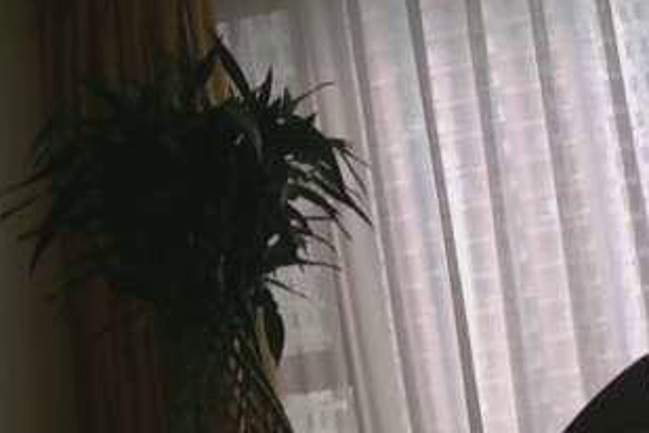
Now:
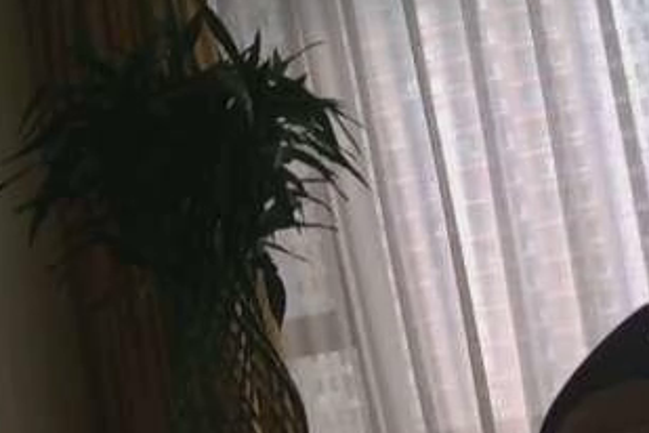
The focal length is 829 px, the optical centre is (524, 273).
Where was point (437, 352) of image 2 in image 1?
[434, 393]
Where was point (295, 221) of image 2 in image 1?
[297, 258]
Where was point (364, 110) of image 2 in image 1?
[370, 148]
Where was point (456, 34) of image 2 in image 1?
[464, 76]
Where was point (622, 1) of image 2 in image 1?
[628, 50]
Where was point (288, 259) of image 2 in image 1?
[289, 296]
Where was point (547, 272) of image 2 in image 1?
[545, 314]
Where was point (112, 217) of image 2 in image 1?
[115, 249]
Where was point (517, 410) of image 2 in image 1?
out of view
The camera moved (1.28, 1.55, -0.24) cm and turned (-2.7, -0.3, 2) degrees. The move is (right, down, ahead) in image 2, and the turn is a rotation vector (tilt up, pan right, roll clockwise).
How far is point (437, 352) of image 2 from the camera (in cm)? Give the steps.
In image 1: (434, 393)
Lens distortion: small
With the camera's turn undone = (434, 393) rotated by (2.7, 0.3, -2) degrees = (442, 356)
Parallax in x = 442 - 437 = 5 px, too small to triangulate
Depth by eye ~ 246.9 cm
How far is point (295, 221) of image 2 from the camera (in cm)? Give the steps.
In image 1: (297, 258)
Lens distortion: small
With the camera's turn undone = (297, 258) rotated by (2.7, 0.3, -2) degrees = (300, 227)
Parallax in y = 227 - 221 = 6 px, too small to triangulate
Depth by eye ~ 191.7 cm
